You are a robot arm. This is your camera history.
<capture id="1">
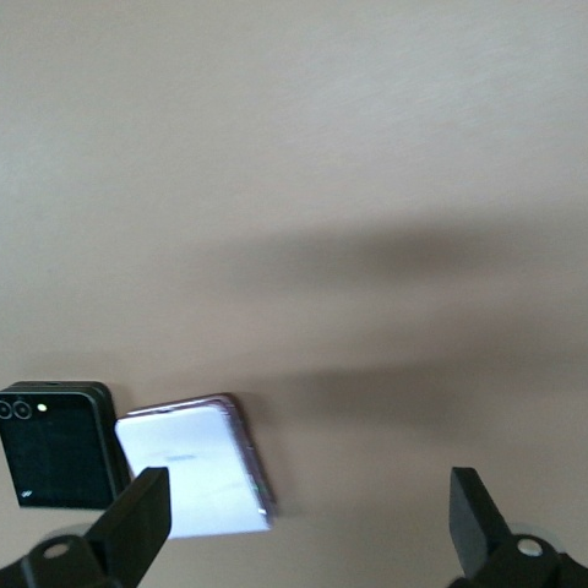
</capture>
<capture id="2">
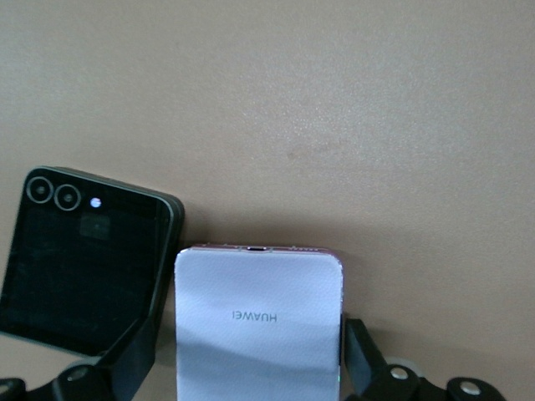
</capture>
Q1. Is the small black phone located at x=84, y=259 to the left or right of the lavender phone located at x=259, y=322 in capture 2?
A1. left

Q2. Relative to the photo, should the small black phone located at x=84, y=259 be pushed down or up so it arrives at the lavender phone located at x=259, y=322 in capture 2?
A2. down

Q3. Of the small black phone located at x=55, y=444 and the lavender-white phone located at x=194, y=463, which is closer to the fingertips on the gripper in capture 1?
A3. the lavender-white phone

